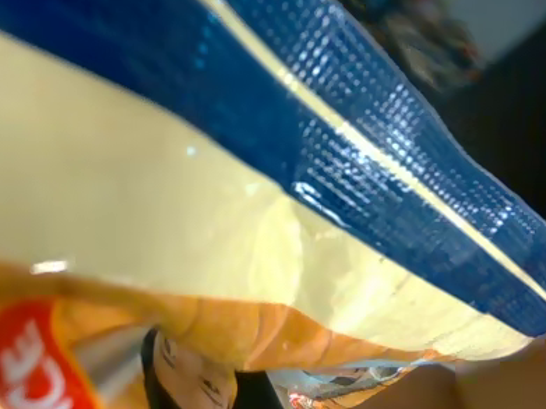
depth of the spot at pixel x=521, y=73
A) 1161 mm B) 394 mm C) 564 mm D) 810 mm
A
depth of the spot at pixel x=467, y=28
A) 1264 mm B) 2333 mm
B
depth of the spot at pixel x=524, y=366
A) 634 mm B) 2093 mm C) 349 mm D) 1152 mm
D
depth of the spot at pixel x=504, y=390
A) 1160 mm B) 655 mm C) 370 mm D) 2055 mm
A
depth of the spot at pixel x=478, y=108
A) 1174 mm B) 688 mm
A
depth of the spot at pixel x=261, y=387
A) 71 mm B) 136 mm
A
